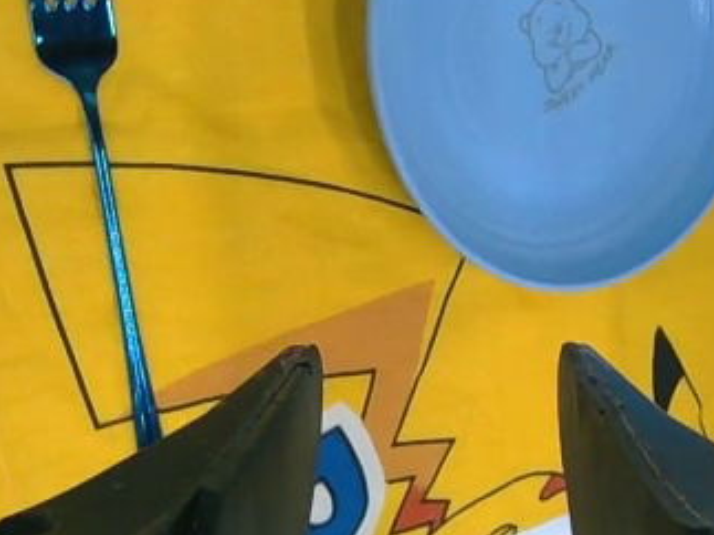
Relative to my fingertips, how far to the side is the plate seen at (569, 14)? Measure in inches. From here, 2.1 in right.
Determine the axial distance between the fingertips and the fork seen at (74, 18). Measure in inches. About 5.5 in, forward only.
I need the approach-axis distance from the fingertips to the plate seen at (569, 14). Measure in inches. 8.7 in in the pointing direction.
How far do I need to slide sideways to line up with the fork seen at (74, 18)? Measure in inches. For the fork seen at (74, 18): 4.3 in left.
